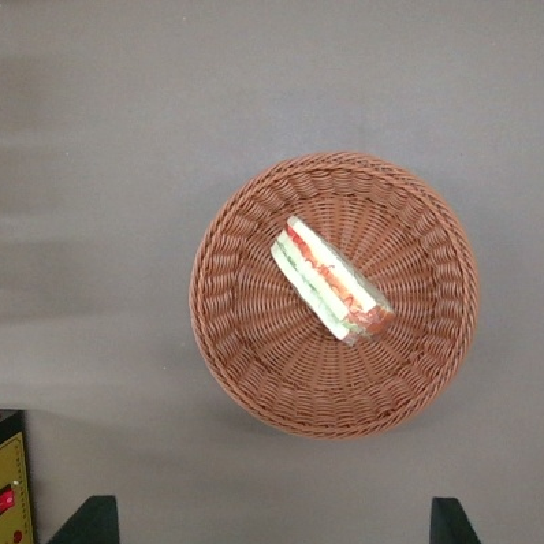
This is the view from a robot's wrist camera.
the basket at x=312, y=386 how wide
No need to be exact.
0.29 metres
